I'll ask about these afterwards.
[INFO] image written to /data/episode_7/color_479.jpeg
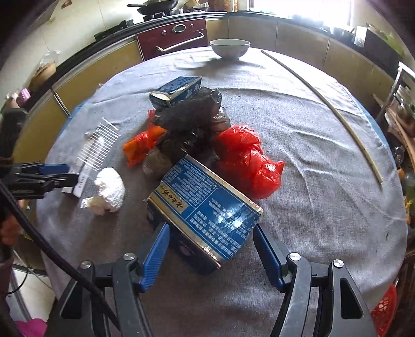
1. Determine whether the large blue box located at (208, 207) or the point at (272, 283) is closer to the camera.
point at (272, 283)
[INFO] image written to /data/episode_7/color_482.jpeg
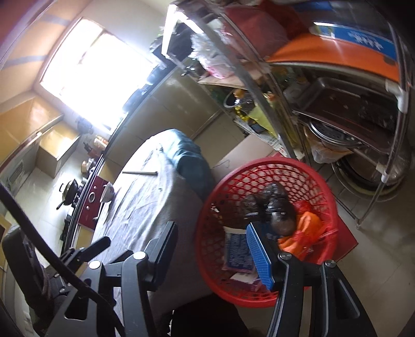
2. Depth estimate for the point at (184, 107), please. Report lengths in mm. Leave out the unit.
1466
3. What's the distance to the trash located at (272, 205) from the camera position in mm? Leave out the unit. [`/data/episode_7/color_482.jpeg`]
234
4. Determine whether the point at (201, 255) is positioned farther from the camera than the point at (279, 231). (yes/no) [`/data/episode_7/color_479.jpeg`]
No
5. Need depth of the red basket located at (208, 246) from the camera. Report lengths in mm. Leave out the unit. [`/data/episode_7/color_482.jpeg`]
278
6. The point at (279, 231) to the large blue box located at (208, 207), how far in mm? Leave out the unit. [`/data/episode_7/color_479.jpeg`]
78
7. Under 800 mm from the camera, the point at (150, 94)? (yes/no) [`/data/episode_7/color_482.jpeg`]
No
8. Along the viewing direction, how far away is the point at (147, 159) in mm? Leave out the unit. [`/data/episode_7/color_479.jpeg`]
154
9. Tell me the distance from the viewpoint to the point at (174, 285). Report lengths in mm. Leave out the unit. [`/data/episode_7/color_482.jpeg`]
232
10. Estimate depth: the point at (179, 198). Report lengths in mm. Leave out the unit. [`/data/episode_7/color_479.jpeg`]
121
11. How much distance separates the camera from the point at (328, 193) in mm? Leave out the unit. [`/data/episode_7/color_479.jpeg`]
149
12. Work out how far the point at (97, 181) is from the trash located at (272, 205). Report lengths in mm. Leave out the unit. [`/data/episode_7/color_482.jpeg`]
1495
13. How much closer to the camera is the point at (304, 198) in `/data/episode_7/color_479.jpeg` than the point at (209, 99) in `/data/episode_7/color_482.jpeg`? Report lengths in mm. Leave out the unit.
1326
